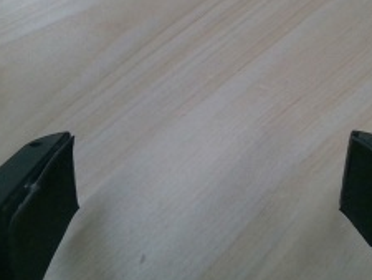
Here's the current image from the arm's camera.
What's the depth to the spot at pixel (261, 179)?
131 millimetres from the camera.

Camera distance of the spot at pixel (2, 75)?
Roughly 141 millimetres.

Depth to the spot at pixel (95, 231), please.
119 millimetres.

